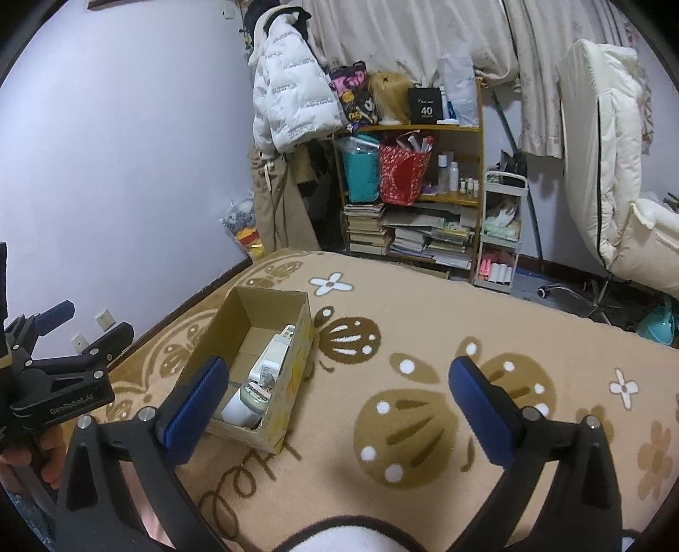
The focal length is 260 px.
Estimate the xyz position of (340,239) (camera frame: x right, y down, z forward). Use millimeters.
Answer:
(19, -237, 1422)

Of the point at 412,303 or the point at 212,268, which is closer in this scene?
the point at 412,303

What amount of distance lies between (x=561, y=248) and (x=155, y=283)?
2.14 metres

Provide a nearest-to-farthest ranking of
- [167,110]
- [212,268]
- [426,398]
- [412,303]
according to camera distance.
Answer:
[426,398]
[412,303]
[167,110]
[212,268]

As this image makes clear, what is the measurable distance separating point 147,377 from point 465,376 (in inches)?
23.82

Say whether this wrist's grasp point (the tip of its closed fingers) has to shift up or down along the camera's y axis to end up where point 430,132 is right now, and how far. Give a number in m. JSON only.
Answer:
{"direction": "up", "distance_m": 0.646}

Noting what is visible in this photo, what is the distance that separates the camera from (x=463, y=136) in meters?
0.99

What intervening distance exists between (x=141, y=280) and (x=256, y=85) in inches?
41.59

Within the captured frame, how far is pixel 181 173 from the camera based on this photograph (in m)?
1.08

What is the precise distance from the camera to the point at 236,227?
130.3 centimetres

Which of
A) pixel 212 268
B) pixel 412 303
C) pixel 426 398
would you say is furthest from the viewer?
pixel 212 268

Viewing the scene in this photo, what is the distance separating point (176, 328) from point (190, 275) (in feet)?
2.71

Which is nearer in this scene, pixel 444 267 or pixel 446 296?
pixel 446 296

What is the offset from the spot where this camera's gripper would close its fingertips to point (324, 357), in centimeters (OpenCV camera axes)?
(-2.5, 9.4, 31.7)

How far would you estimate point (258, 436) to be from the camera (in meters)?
0.25

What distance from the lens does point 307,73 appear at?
0.76m

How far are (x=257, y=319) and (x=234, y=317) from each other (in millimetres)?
56

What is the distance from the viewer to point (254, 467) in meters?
0.29

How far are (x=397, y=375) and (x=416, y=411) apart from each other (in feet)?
0.24

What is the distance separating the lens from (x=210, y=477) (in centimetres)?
27.0

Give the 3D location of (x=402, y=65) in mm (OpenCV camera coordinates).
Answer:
(309, -1023, 891)

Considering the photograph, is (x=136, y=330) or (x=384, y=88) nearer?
(x=384, y=88)

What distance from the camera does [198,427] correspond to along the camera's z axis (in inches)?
2.94

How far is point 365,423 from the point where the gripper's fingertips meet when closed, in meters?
0.27

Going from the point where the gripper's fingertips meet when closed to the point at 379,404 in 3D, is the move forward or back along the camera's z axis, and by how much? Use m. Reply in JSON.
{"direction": "forward", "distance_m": 0.228}

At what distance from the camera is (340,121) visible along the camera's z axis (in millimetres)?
857

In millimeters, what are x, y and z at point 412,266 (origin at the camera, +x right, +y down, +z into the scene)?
(383, -82, 1304)
